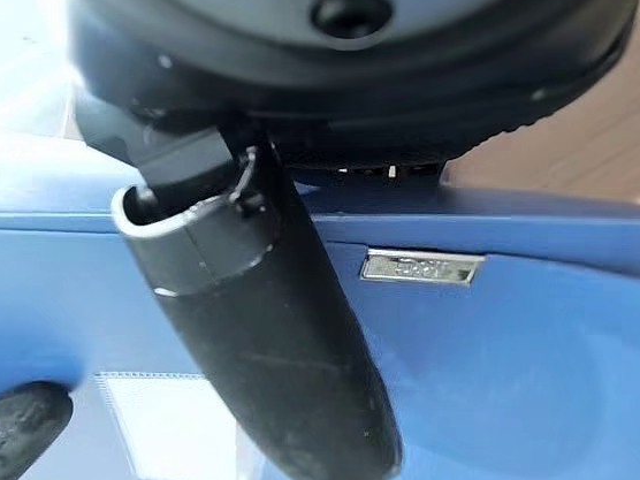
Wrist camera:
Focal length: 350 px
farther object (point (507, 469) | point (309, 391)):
point (507, 469)
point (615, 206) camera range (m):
0.09
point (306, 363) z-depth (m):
0.08
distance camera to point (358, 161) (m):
0.09
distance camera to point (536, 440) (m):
0.15
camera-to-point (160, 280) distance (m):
0.07
